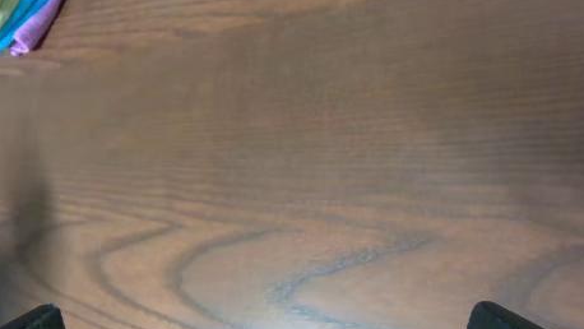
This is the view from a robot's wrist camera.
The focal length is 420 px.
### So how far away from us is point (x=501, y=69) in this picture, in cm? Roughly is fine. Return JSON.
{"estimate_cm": 27}

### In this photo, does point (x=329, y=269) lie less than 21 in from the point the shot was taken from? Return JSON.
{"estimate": true}

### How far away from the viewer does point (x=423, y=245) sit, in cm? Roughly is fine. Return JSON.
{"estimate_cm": 26}

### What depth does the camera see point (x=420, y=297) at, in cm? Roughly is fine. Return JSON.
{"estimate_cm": 25}

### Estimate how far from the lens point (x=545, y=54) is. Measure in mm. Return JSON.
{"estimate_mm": 261}

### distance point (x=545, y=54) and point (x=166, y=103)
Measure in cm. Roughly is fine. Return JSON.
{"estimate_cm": 29}

